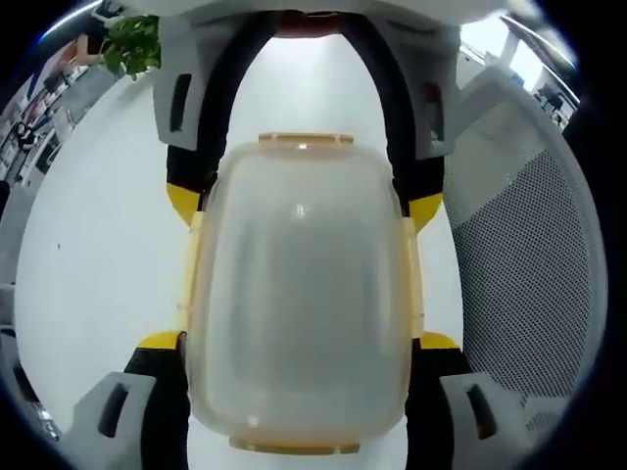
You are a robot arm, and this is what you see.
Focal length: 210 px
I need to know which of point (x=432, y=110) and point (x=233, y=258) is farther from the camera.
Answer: point (x=233, y=258)
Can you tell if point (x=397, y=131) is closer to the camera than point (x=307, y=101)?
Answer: yes
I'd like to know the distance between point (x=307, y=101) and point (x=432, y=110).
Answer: 24.9 centimetres
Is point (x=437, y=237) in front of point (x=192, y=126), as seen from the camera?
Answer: no
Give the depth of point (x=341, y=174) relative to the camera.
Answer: 16.3 centimetres
